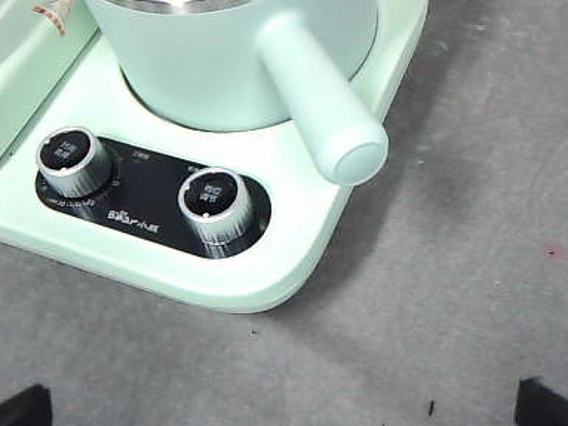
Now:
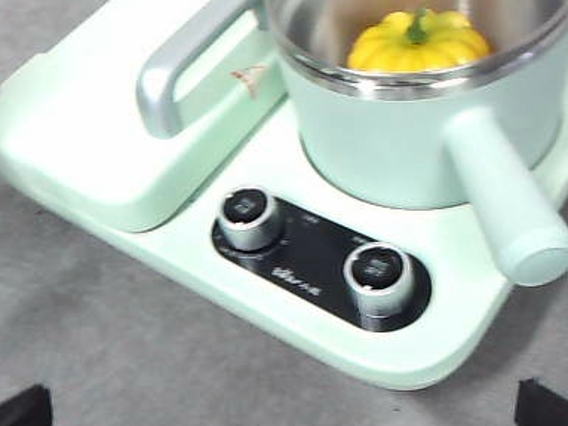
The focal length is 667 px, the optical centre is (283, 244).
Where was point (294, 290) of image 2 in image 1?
[132, 230]
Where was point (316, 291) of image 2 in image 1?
[155, 228]
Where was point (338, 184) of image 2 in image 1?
[165, 115]
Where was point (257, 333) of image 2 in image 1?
[107, 283]
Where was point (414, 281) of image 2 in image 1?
[251, 201]
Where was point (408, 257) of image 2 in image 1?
[241, 178]
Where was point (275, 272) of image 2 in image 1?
[109, 215]
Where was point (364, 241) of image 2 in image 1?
[196, 169]
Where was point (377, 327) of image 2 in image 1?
[221, 253]
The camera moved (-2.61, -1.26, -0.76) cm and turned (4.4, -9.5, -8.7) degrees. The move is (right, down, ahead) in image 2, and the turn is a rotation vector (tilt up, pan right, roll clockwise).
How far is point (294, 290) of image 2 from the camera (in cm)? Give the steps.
Match in image 1: (132, 230)
Lens distortion: small
Without the rotation = (132, 230) rotated by (-4.4, 9.5, 8.7) degrees = (245, 267)
Parallax in x = 245 - 294 = -49 px
Pixels from centre = 245 - 283 = -38 px
Depth = (focal length * move right - pixels from centre * move ahead) / parallax = (667 * (-2.61) - (-38) * (-0.76)) / (-49) = (-1740.87 - 28.88) / (-49) = -1769.75 / (-49) = 36.1 cm
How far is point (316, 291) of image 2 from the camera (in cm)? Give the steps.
Match in image 1: (155, 228)
Lens distortion: small
Without the rotation = (155, 228) rotated by (-4.4, 9.5, 8.7) degrees = (267, 268)
Parallax in x = 267 - 316 = -49 px
Pixels from centre = 267 - 283 = -16 px
Depth = (focal length * move right - pixels from centre * move ahead) / parallax = (667 * (-2.61) - (-16) * (-0.76)) / (-49) = (-1740.87 - 12.16) / (-49) = -1753.03 / (-49) = 35.8 cm
